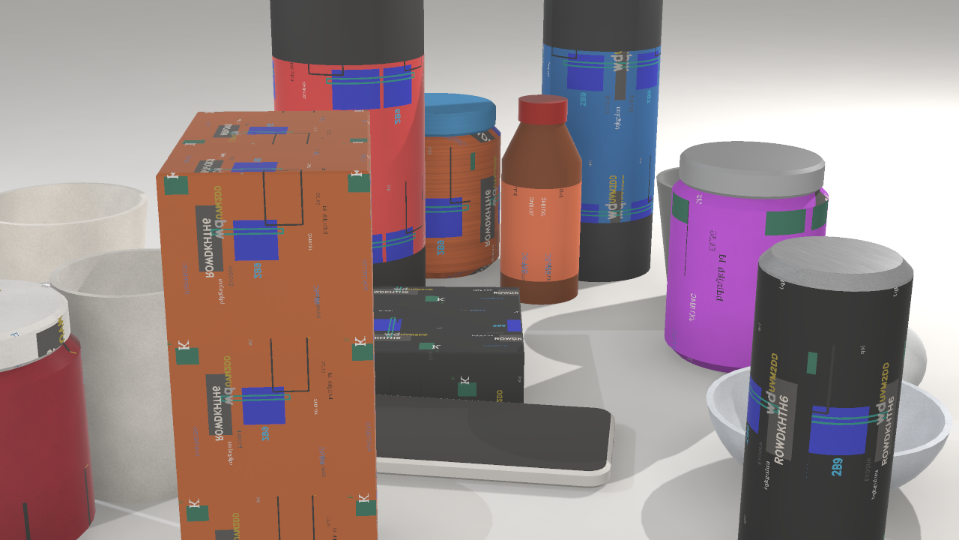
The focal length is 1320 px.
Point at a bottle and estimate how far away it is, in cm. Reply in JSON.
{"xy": [541, 204], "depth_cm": 79.8}
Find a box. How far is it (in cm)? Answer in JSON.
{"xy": [271, 325], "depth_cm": 41.6}
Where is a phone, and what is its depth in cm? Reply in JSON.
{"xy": [494, 441], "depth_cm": 61.0}
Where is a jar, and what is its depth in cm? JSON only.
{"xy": [730, 239], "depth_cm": 68.6}
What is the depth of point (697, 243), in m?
0.70
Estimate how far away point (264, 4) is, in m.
2.36
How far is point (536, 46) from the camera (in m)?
1.89
